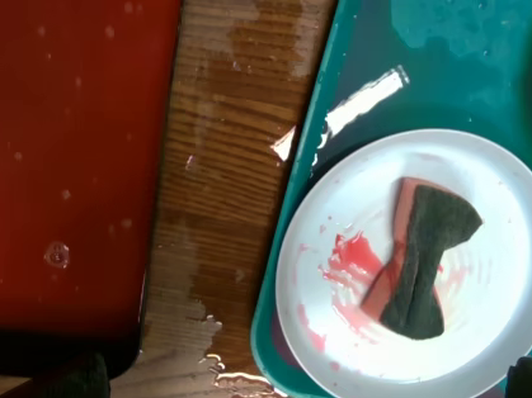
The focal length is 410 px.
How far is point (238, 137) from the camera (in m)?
0.245
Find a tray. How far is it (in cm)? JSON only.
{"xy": [432, 64], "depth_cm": 25.0}
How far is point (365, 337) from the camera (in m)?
0.279
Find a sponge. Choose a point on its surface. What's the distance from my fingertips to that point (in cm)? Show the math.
Where the fingertips would meet: pixel (304, 375), depth ≈ 9.5 cm
Sponge: pixel (438, 221), depth ≈ 24.7 cm
Ahead = object depth − fingertip depth = 24.7 − 9.5 = 15.2 cm
Right of the fingertips ≈ 7.9 cm
Down from the fingertips ≈ -3.9 cm
Straight-line distance = √(ahead² + right² + down²) = √(15.2² + 7.9² + (-3.9)²) = 17.6 cm
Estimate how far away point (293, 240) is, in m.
0.257
